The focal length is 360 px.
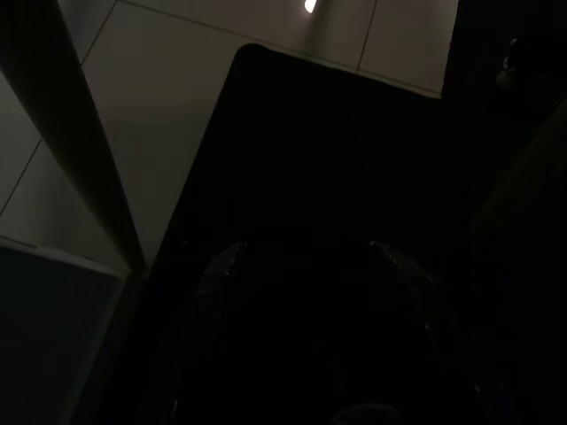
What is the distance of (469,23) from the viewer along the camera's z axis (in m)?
0.88

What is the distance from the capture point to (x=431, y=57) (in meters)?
0.85

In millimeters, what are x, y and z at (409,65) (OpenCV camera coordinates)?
(277, -316, 843)

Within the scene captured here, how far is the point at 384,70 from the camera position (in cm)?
83.5

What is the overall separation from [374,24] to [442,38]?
0.17 meters

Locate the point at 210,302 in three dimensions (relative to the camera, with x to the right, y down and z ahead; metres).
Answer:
(-0.017, 0.021, 0.078)

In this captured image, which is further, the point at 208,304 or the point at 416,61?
the point at 416,61

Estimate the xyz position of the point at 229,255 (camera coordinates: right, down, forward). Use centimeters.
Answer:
(-1.5, 1.3, 9.1)

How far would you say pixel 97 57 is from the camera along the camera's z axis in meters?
0.78

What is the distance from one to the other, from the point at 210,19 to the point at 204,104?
227 millimetres

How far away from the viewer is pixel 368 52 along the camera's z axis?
847 mm

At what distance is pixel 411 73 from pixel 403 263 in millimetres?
839

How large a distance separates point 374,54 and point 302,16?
0.19 metres

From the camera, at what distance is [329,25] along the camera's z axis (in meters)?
0.86

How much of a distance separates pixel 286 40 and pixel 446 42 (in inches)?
14.89

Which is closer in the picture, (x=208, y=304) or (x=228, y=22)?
(x=208, y=304)

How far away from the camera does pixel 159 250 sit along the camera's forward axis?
65.1cm

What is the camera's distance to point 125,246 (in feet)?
1.70

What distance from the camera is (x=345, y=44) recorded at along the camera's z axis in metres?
0.85

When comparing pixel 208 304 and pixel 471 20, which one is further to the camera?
pixel 471 20

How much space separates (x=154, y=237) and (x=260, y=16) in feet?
1.85
